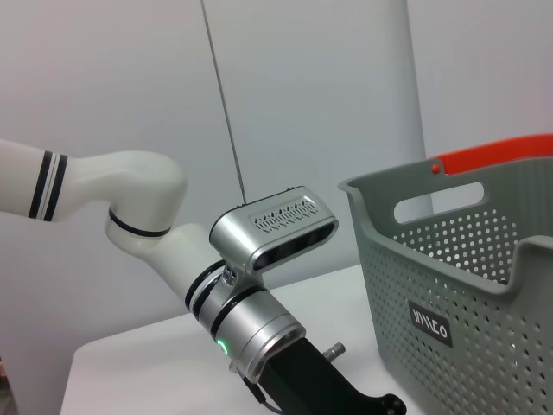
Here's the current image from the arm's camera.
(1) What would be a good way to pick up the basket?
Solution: Hold it by its handle.
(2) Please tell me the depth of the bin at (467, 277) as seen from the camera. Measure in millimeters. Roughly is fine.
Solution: 335 mm.
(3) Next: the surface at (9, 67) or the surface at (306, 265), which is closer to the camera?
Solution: The surface at (9, 67).
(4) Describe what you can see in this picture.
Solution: A white robot arm with a silver camera mounted near its end reaches down beside a grey-green perforated plastic basket with a red handle.
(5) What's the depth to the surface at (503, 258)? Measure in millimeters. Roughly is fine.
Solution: 611 mm.
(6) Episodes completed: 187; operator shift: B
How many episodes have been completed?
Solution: 187 episodes have been completed.
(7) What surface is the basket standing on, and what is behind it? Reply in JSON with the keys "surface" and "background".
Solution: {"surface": "white tabletop", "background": "plain pale wall panels"}
